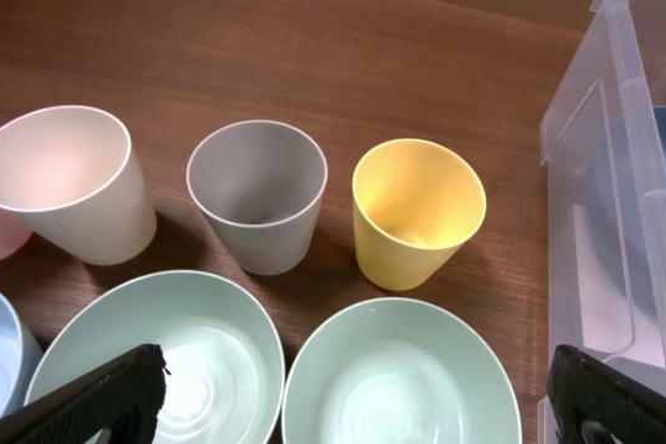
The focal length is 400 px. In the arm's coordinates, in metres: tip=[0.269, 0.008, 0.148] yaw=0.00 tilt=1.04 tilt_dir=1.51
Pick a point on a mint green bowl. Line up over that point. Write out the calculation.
Mint green bowl: pixel (398, 381)
Going straight down, the gripper lands at: (330, 435)
Gap right in the image ≈ 0.041 m
Gap up in the image ≈ 0.030 m
Image right, in the arm's axes = (cos(yaw), sin(yaw)) = (cos(0.00), sin(0.00)) = (1.000, 0.000)
Image up, in the arm's axes = (-sin(yaw), cos(yaw)) = (0.000, 1.000)
Move = gap right × image right + gap up × image up = 0.041 × (1.000, 0.000) + 0.030 × (0.000, 1.000) = (0.041, 0.030) m
Target = tip + move = (0.269, 0.008) + (0.041, 0.030) = (0.310, 0.038) m
Length of the move = √(0.041² + 0.030²) = 0.051 m
Lined up already (within 0.02 m)? 0.051 ≥ 0.02, so no
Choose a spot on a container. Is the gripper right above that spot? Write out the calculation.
Container: pixel (664, 54)
Going straight down, the gripper lands at: (330, 435)
Gap right in the image ≈ 0.260 m
Gap up in the image ≈ 0.273 m
Image right, in the arm's axes = (cos(yaw), sin(yaw)) = (cos(0.00), sin(0.00)) = (1.000, 0.000)
Image up, in the arm's axes = (-sin(yaw), cos(yaw)) = (0.000, 1.000)
Move = gap right × image right + gap up × image up = 0.260 × (1.000, 0.000) + 0.273 × (0.000, 1.000) = (0.260, 0.273) m
Target = tip + move = (0.269, 0.008) + (0.260, 0.273) = (0.529, 0.281) m
Length of the move = √(0.260² + 0.273²) = 0.377 m
Lined up (within 0.02 m)? 0.377 ≥ 0.02, so no
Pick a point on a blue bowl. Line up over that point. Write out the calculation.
Blue bowl: pixel (1, 345)
Going straight down, the gripper lands at: (330, 435)
Gap right in the image ≈ -0.200 m
Gap up in the image ≈ 0.044 m
Image right, in the arm's axes = (cos(yaw), sin(yaw)) = (cos(0.00), sin(0.00)) = (1.000, 0.000)
Image up, in the arm's axes = (-sin(yaw), cos(yaw)) = (0.000, 1.000)
Move = gap right × image right + gap up × image up = -0.200 × (1.000, 0.000) + 0.044 × (0.000, 1.000) = (-0.200, 0.044) m
Target = tip + move = (0.269, 0.008) + (-0.200, 0.044) = (0.069, 0.052) m
Length of the move = √((-0.200)² + 0.044²) = 0.205 m
Lined up already (within 0.02 m)? 0.205 ≥ 0.02, so no
